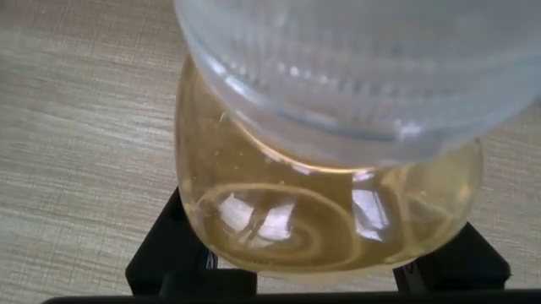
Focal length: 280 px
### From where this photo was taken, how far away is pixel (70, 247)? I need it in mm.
181

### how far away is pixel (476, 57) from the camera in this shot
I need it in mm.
218

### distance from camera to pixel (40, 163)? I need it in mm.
192

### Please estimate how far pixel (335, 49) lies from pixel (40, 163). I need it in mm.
230

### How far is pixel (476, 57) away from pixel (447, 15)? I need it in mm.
41

